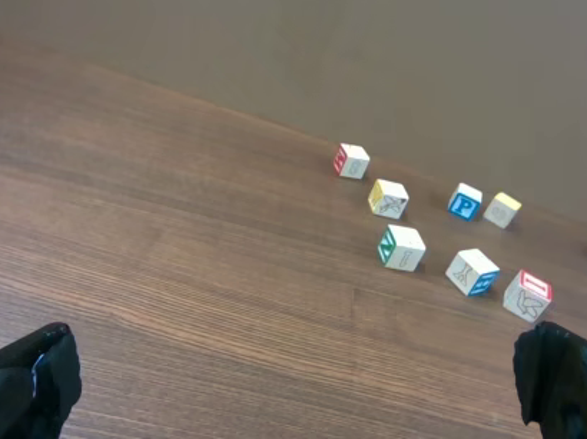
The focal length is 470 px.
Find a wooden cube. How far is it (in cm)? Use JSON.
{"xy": [401, 248], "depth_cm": 41.8}
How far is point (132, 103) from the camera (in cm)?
54.0
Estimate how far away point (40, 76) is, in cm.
52.5
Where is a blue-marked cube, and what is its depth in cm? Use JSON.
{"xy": [471, 273], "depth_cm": 42.6}
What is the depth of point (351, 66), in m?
0.585
